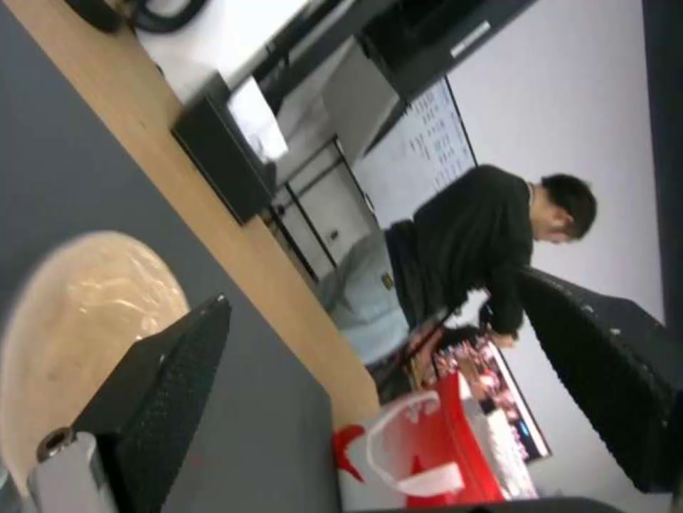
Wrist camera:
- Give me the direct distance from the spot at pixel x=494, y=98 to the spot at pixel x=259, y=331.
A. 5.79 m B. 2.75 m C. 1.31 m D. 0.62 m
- B. 2.75 m
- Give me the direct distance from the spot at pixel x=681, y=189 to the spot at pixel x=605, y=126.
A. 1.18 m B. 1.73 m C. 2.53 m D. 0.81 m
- D. 0.81 m
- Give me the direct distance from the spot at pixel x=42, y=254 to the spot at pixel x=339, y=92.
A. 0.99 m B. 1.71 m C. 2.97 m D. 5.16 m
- B. 1.71 m
